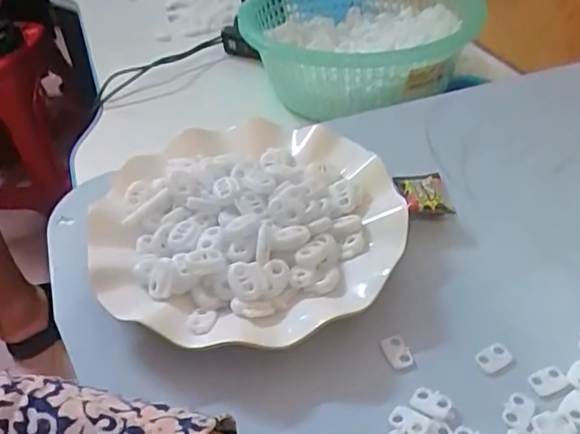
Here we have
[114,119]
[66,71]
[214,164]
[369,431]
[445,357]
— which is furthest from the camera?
[66,71]

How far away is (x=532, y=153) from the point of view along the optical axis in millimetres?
418

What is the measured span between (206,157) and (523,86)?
0.270 meters

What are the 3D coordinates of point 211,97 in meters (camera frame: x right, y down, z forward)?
(-0.106, -0.162, 0.788)

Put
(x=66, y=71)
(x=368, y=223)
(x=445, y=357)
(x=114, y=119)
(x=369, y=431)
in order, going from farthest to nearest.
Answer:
(x=66, y=71) → (x=114, y=119) → (x=368, y=223) → (x=445, y=357) → (x=369, y=431)

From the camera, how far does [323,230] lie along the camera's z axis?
340 millimetres

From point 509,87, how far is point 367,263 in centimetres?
24.4

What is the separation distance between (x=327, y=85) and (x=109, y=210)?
0.256m

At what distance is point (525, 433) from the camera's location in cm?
26.7

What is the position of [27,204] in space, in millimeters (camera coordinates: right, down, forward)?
(-736, -35, 1632)

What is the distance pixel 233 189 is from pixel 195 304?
8.2 centimetres

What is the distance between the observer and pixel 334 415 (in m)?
0.278

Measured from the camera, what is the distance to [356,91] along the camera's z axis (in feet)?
1.765

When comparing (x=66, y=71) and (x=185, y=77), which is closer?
(x=185, y=77)

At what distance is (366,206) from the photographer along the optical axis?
363mm

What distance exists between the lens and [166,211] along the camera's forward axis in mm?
363

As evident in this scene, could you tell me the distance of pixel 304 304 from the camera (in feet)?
1.016

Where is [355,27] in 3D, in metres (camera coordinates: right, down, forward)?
(0.075, -0.219, 0.674)

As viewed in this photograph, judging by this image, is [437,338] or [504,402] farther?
[437,338]

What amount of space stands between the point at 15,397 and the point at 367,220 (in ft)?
0.697

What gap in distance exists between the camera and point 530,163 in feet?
1.346

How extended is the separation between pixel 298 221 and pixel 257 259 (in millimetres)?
38

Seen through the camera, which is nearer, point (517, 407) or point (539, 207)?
point (517, 407)
